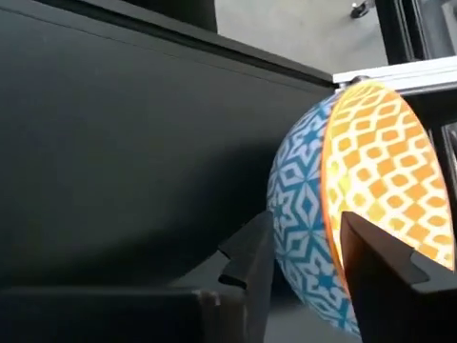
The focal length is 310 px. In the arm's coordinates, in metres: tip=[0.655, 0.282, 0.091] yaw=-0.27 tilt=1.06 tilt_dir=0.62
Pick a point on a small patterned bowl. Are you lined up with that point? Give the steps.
Small patterned bowl: pixel (366, 200)
Going straight down, the gripper lands at: (301, 225)
Gap right in the image ≈ 0.086 m
Gap up in the image ≈ 0.032 m
Image right, in the arm's axes = (cos(yaw), sin(yaw)) = (cos(-0.27), sin(-0.27)) = (0.964, -0.267)
Image up, in the arm's axes = (-sin(yaw), cos(yaw)) = (0.267, 0.964)
Move = gap right · image right + gap up · image up = 0.086 · (0.964, -0.267) + 0.032 · (0.267, 0.964) = (0.091, 0.008) m
New position = tip + move = (0.655, 0.282) + (0.091, 0.008) = (0.746, 0.290) m
Length of the move = √(0.091² + 0.008²) = 0.091 m
Lined up (within 0.02 m)? 0.091 ≥ 0.02, so no
